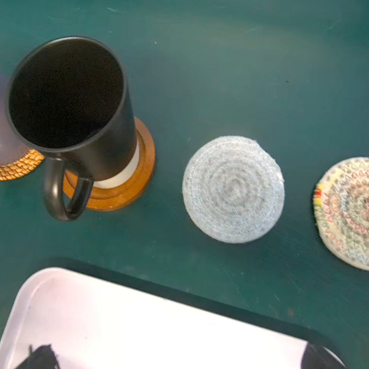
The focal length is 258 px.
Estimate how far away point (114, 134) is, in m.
0.185
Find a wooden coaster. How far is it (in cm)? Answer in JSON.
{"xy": [121, 189], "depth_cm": 26.8}
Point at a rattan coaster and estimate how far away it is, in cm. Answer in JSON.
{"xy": [14, 169], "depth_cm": 28.6}
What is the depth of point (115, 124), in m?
0.179
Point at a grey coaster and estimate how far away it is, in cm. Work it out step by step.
Pixel: (234, 189)
Opposite edges: (195, 153), (272, 228)
Apparent size = sqrt((272 - 195)^2 + (228 - 153)^2) = 107 px
True size ≈ 10.8 cm
Depth = focal length * true size / apparent size = 258 * 10.8 / 107 = 26.0 cm
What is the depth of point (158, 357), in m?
0.236
